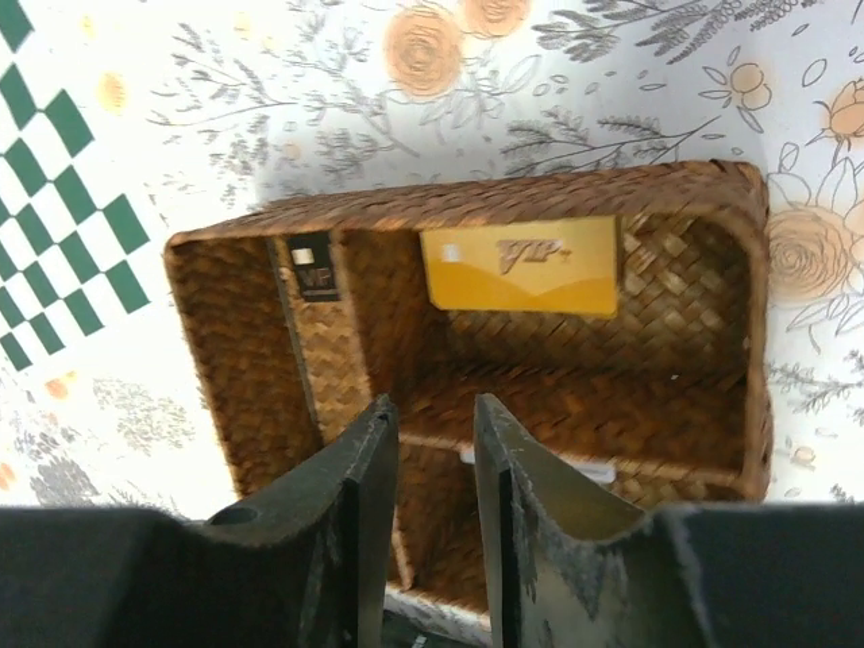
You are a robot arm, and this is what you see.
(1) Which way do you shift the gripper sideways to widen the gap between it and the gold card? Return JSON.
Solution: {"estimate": "left"}
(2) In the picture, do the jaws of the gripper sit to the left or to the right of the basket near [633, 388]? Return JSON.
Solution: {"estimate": "left"}
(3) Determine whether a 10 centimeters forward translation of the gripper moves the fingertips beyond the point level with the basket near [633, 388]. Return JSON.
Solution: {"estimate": true}
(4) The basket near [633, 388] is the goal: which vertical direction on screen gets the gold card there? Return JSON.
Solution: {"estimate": "down"}
